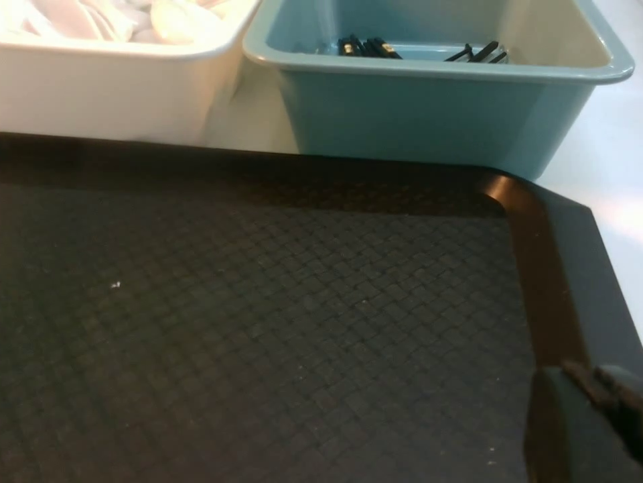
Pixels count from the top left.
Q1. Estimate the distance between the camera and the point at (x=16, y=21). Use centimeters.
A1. The depth of the point at (x=16, y=21) is 48.0 cm.

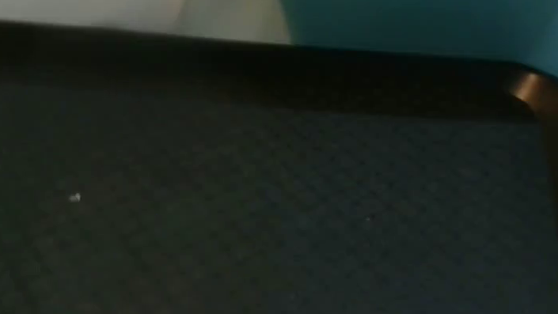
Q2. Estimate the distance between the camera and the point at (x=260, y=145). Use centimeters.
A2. The depth of the point at (x=260, y=145) is 37.4 cm.

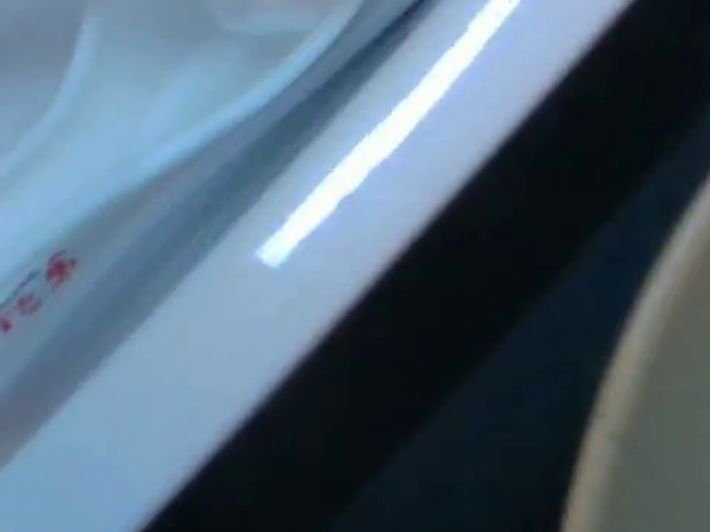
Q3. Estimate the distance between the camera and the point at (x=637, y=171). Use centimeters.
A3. The depth of the point at (x=637, y=171) is 23.8 cm.

